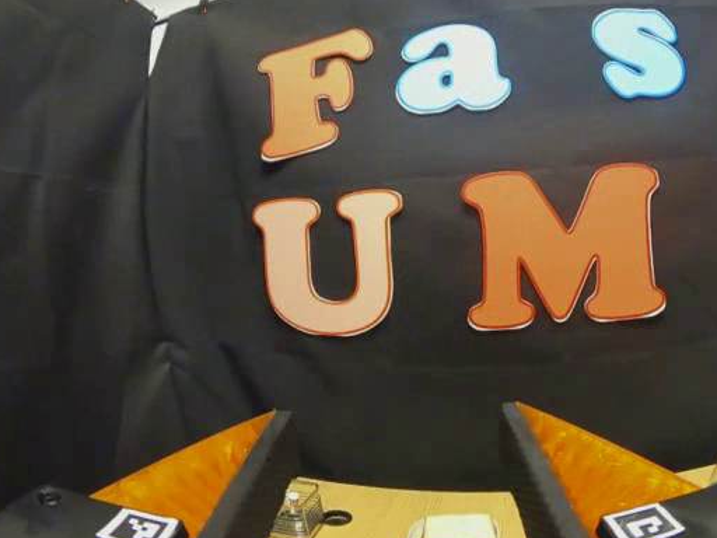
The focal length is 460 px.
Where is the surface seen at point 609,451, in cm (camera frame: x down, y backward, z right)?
(6.3, -10.4, 7.0)

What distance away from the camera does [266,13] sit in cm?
97.4

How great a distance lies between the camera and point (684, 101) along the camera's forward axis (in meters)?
0.639

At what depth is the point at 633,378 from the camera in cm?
67.0

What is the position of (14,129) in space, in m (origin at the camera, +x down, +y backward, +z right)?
(-0.269, -0.631, -0.669)

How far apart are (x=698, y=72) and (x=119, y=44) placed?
144.2 centimetres

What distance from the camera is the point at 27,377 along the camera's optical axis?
589mm

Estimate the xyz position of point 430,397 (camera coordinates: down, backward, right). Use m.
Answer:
(0.269, -0.784, 0.127)

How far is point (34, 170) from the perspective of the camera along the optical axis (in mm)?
680

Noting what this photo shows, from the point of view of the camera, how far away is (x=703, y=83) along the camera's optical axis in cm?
62.2

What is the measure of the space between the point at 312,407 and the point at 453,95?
747 mm

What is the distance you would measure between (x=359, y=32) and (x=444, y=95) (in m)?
0.284

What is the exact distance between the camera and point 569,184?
715mm

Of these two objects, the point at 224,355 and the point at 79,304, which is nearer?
the point at 79,304

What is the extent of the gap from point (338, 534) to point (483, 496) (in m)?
0.287

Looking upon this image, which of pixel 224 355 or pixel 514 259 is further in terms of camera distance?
pixel 224 355

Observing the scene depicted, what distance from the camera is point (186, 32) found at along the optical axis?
40.82 inches

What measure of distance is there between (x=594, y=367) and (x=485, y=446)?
25.5 cm

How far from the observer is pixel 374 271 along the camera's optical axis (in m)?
0.820

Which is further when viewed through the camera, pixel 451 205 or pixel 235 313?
pixel 235 313

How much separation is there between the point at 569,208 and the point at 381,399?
1.714 feet
